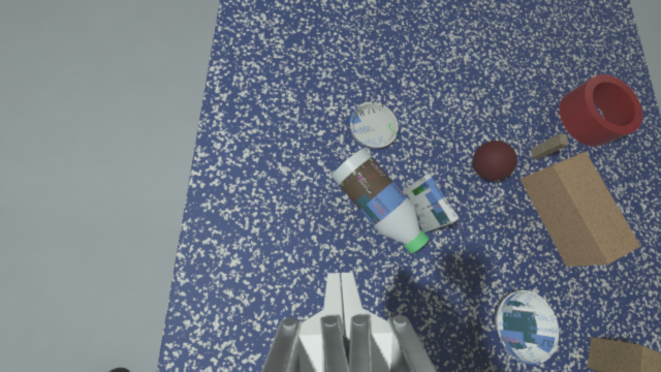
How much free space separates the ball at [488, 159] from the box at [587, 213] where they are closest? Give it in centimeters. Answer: about 3.4 cm
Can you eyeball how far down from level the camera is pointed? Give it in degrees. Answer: about 71°
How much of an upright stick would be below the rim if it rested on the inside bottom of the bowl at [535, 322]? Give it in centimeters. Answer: about 2.7 cm
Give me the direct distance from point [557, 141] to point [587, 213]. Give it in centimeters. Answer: about 10.8 cm
